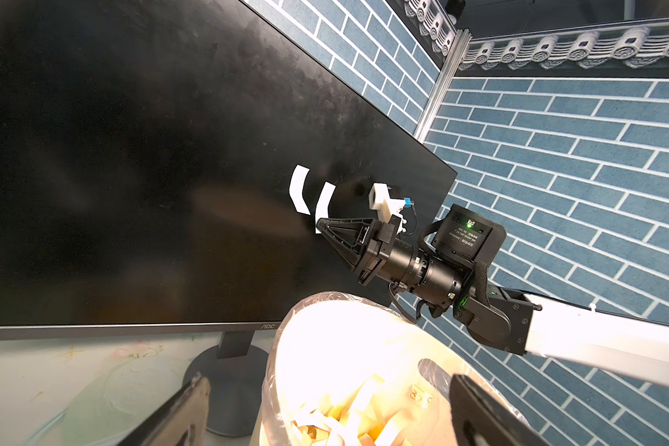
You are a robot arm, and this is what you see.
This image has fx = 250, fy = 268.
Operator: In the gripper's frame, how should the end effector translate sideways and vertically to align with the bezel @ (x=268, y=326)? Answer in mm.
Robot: Go 102 millimetres to the left and 226 millimetres down.
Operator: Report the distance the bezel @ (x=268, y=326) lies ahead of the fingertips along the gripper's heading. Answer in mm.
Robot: 248 millimetres more.
